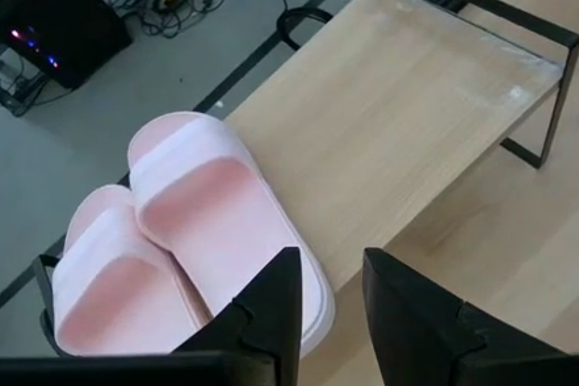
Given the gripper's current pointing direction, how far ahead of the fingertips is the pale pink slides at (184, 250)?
18.8 centimetres.

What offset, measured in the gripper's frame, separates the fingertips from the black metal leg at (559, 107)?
Right 19.9 centimetres, then up 0.3 centimetres, then forward 23.5 centimetres.

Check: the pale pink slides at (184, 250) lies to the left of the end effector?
Yes.

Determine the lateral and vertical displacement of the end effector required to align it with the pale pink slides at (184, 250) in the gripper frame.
Left 9.1 centimetres, then down 9.8 centimetres.

